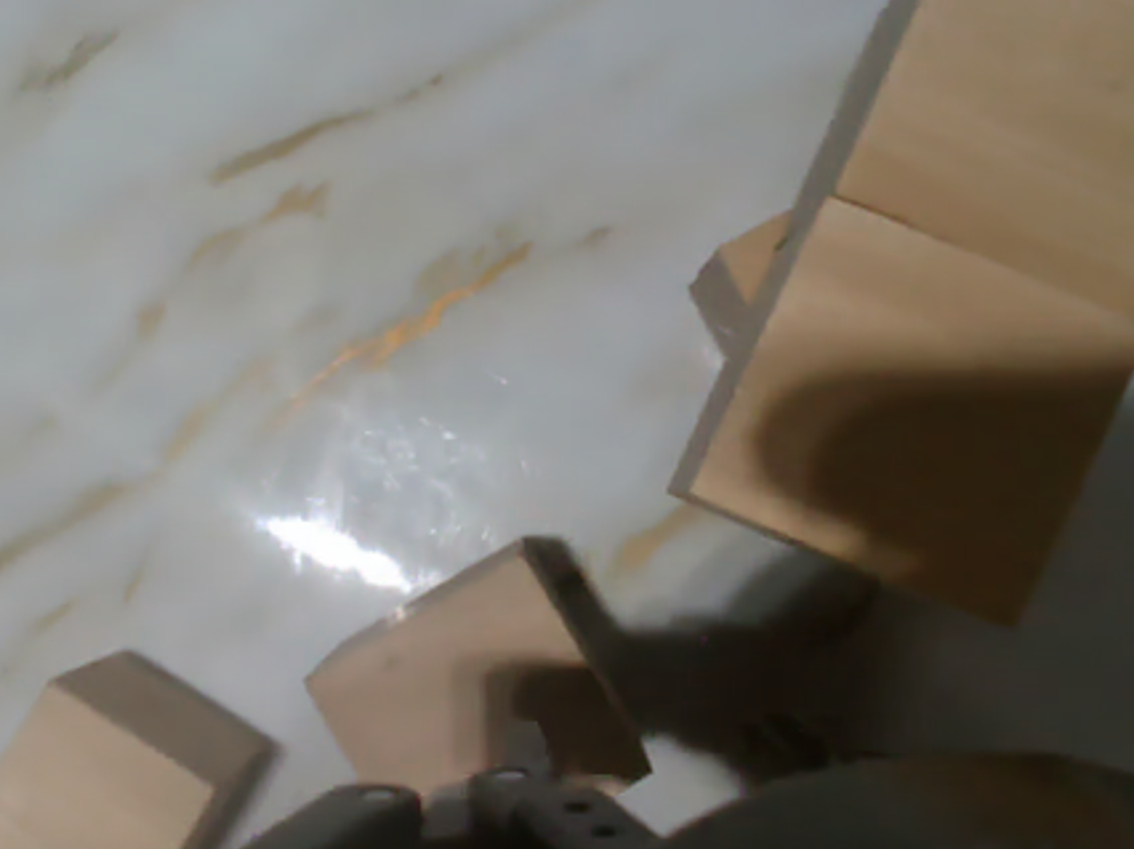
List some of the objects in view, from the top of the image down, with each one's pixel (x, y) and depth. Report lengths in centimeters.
1. wooden block: [725, 291], 28.9 cm
2. wooden block: [424, 698], 27.7 cm

